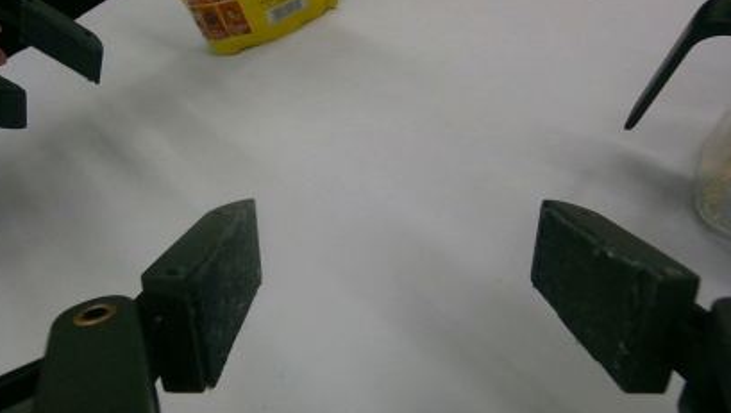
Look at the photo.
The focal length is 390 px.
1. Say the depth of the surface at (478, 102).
about 23.1cm
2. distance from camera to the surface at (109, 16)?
about 45.2cm
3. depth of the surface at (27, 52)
about 44.3cm
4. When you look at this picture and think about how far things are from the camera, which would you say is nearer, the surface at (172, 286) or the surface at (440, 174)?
the surface at (172, 286)
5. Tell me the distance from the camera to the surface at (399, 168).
about 21.6cm
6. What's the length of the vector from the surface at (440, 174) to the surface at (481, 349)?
about 9.2cm
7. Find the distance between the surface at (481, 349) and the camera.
about 15.3cm
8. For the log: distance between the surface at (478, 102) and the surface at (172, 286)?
about 20.8cm
